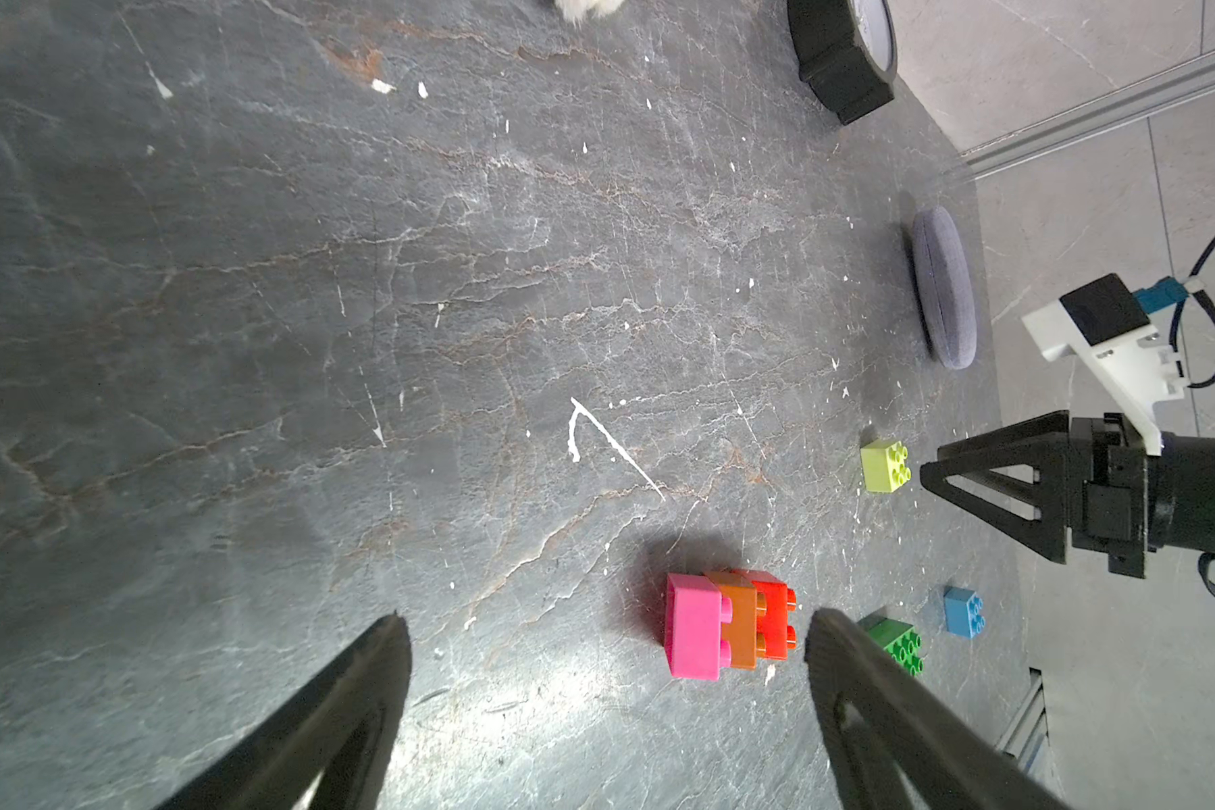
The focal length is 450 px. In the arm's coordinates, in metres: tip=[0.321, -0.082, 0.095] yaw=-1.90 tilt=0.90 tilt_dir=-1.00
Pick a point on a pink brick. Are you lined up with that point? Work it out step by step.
Pink brick: pixel (699, 609)
Going straight down, the gripper lands at: (466, 580)
Offset right in the image ≈ 0.088 m
Offset up in the image ≈ -0.016 m
Image right, in the arm's axes = (cos(yaw), sin(yaw)) = (cos(-1.90), sin(-1.90)) = (-0.323, -0.946)
Image up, in the arm's axes = (-sin(yaw), cos(yaw)) = (0.946, -0.323)
Move = offset right * image right + offset up * image up = 0.088 * (-0.323, -0.946) + (-0.016) * (0.946, -0.323) = (-0.044, -0.078) m
New position = tip + move = (0.321, -0.082) + (-0.044, -0.078) = (0.277, -0.160) m
Distance to move = sqrt((-0.044)^2 + (-0.078)^2) = 0.090 m
Lined up (within 0.02 m)? 0.090 >= 0.02, so no
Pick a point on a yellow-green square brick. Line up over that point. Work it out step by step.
Yellow-green square brick: pixel (883, 453)
Going straight down, the gripper lands at: (466, 580)
Offset right in the image ≈ 0.317 m
Offset up in the image ≈ 0.051 m
Image right, in the arm's axes = (cos(yaw), sin(yaw)) = (cos(-1.90), sin(-1.90)) = (-0.323, -0.946)
Image up, in the arm's axes = (-sin(yaw), cos(yaw)) = (0.946, -0.323)
Move = offset right * image right + offset up * image up = 0.317 * (-0.323, -0.946) + 0.051 * (0.946, -0.323) = (-0.054, -0.316) m
New position = tip + move = (0.321, -0.082) + (-0.054, -0.316) = (0.267, -0.398) m
Distance to move = sqrt((-0.054)^2 + (-0.316)^2) = 0.321 m
Lined up to begin with (within 0.02 m)? 0.321 >= 0.02, so no
